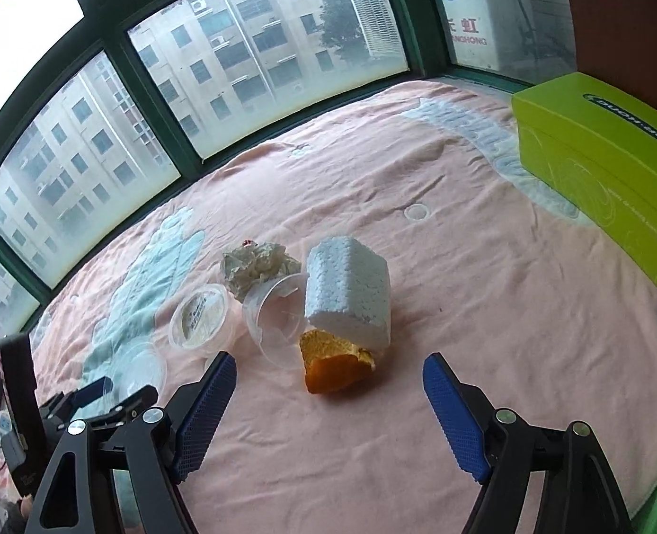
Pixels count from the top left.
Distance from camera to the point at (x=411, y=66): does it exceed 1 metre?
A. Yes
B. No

B

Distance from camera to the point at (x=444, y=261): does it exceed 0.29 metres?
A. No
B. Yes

A

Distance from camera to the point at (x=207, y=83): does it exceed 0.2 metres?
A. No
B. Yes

B

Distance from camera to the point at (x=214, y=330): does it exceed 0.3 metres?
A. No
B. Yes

A

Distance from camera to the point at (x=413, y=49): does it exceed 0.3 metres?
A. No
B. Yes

B

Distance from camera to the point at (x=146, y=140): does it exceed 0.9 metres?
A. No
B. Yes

A

